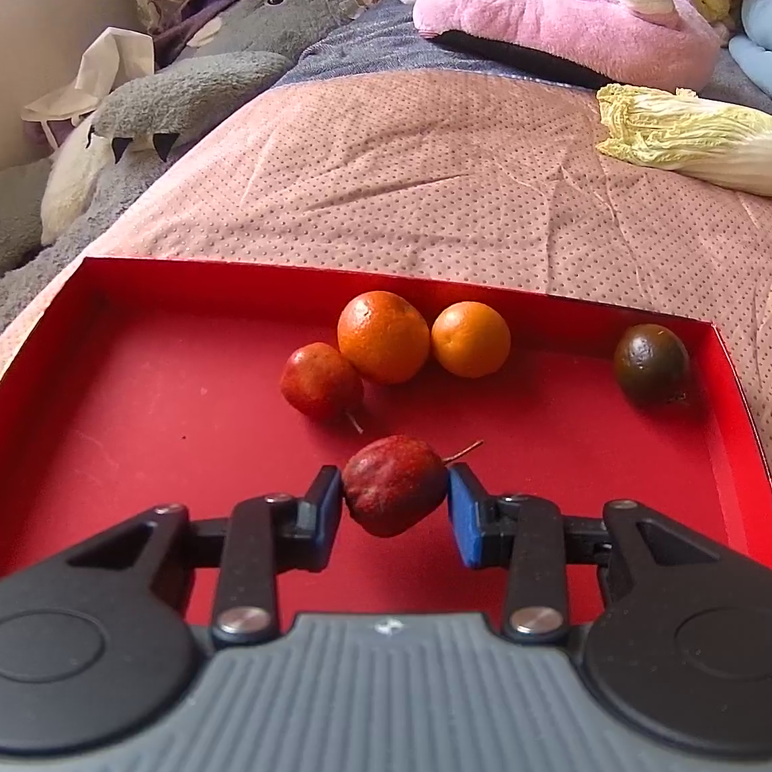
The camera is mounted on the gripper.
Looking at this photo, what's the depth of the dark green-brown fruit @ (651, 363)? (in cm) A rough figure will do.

The depth is 20 centimeters.

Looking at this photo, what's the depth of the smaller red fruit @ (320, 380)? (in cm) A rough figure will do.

The depth is 19 centimeters.

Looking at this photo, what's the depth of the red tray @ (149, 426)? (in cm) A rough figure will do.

The depth is 20 centimeters.

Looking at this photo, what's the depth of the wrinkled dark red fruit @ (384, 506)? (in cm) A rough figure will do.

The depth is 14 centimeters.

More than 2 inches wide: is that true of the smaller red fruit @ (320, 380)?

nope

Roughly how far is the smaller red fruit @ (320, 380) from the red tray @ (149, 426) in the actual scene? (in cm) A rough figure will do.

My estimate is 8 centimeters.

